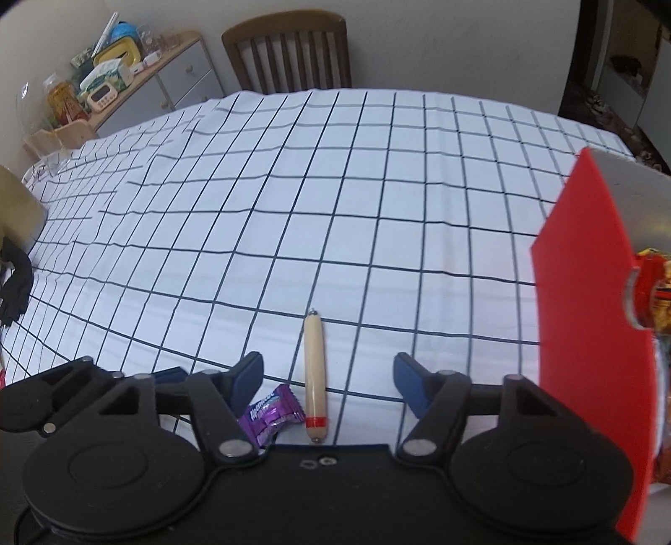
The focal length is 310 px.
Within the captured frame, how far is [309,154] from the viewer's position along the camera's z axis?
30.7 centimetres

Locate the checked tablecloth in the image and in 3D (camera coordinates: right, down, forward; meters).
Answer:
[293, 209], at (-0.032, -0.068, 0.272)

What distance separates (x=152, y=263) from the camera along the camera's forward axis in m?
0.272

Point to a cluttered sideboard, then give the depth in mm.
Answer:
[125, 75], 569 mm

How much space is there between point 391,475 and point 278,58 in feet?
3.800

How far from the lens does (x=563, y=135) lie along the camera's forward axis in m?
0.279

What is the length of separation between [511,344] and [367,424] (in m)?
0.111

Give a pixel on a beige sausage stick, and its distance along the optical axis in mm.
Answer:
(315, 372), 192 mm

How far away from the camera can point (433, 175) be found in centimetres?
26.8

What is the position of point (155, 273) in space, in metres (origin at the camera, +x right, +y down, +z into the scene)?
(-0.165, -0.012, 0.264)

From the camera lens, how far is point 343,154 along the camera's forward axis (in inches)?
11.77

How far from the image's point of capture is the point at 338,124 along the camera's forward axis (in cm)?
32.9

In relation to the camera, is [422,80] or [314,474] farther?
[422,80]

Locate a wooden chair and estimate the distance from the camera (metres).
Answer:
[289,50], 0.817 metres

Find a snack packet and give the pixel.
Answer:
(654, 293)

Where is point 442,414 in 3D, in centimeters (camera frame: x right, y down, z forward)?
(2.8, 3.2, 6.9)

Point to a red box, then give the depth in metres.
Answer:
(587,293), 0.124 metres

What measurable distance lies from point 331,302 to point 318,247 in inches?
1.95

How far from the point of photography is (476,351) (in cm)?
18.7

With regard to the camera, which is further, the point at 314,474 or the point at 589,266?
the point at 589,266

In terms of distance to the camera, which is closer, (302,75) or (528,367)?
(528,367)

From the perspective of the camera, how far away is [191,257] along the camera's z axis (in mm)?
265

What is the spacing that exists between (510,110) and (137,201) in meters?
0.494
